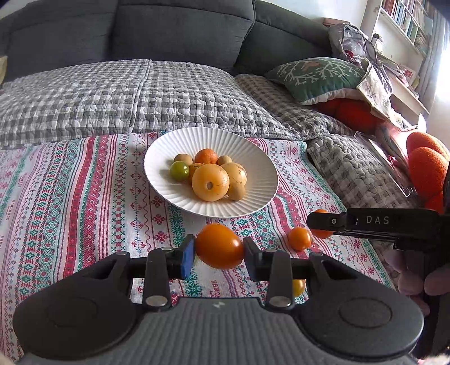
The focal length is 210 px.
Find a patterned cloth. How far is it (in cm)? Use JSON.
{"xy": [77, 202], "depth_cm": 25.1}
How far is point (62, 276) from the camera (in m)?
0.178
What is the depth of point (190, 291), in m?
0.216
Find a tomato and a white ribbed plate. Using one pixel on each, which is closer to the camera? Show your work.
Tomato: at (299, 237), depth ~ 27.4 cm
White ribbed plate: at (261, 186), depth ~ 32.2 cm
Comparison: 27.4 < 32.2
Answer: tomato
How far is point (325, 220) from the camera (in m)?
0.170
